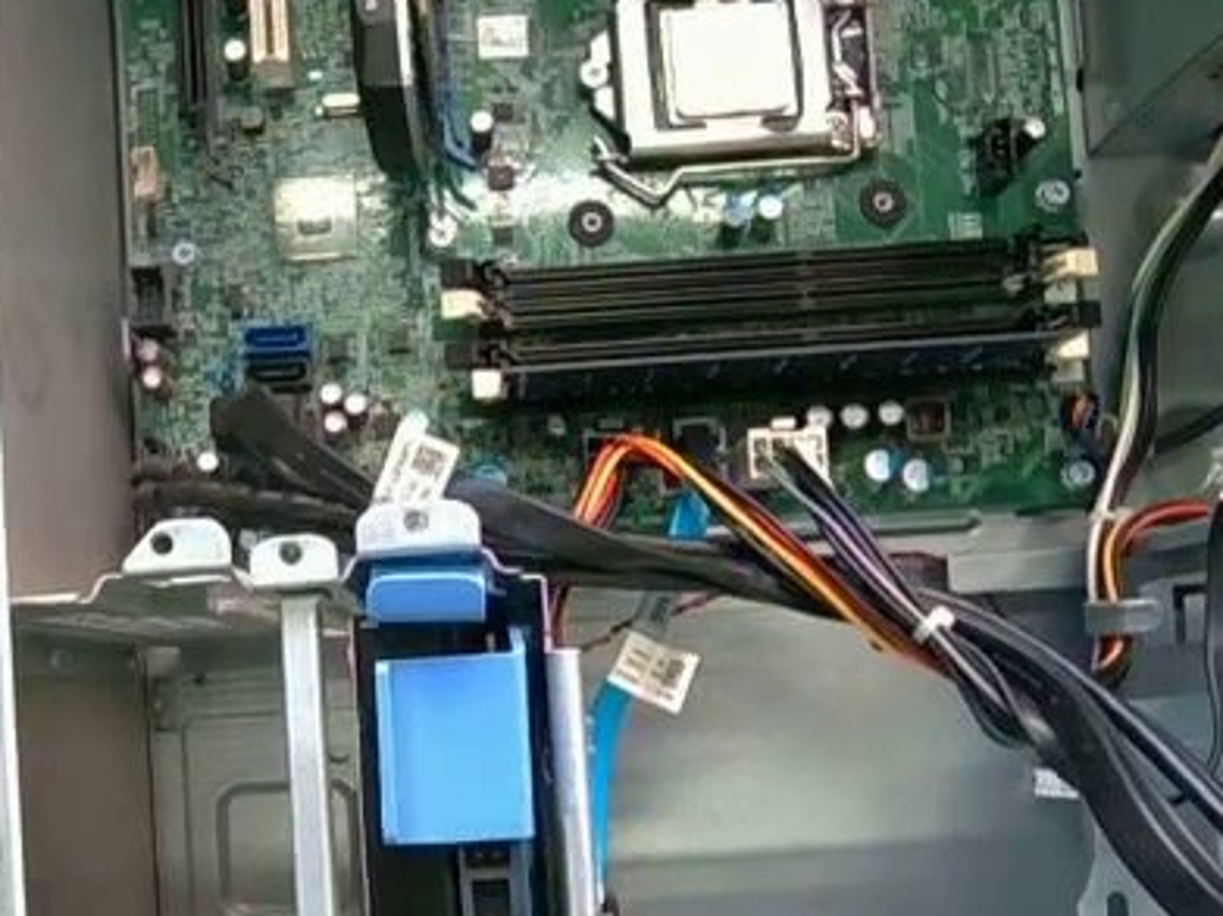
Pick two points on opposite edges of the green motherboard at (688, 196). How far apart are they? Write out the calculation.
True span: about 24.6 cm
Endpoints: (126, 196), (1077, 196)
Span in the image = 1077 - 126 = 951 px
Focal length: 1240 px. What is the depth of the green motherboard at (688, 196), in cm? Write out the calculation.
Depth = focal length * true span / span in the image = 1240 * 24.6 / 951 = 32.1 cm
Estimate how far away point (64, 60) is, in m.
0.284
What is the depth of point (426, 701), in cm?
17.6
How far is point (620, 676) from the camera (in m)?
0.278
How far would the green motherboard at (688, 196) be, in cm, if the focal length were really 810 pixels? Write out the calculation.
Depth = focal length * true span / span in the image = 810 * 24.6 / 951 = 21.0 cm
